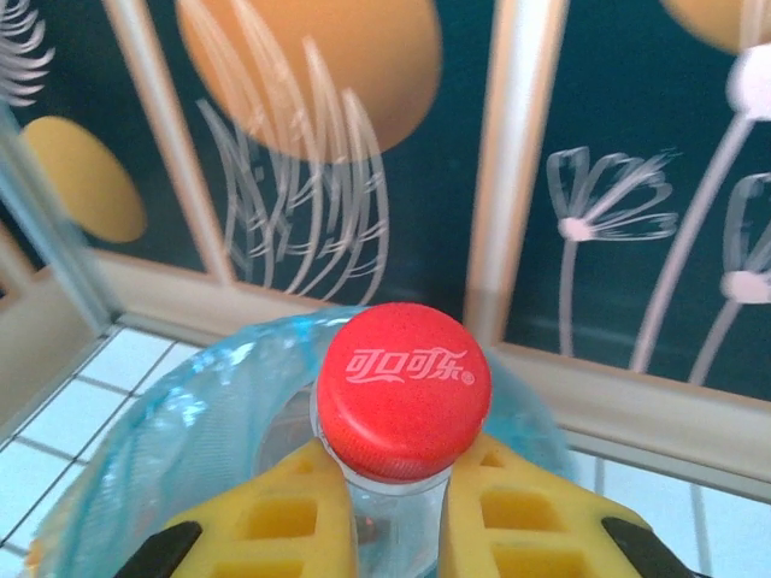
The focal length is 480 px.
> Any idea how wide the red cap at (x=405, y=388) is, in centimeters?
3
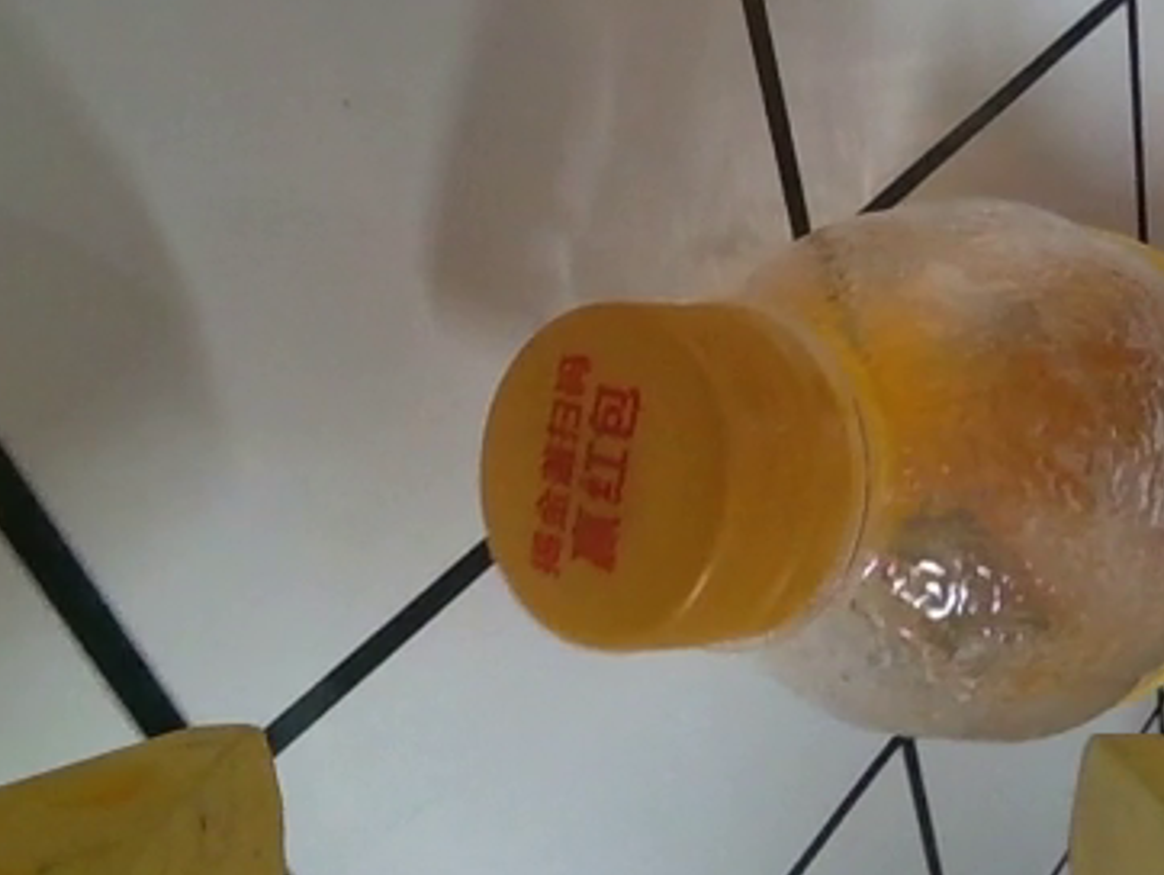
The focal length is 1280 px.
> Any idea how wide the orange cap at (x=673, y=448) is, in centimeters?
3
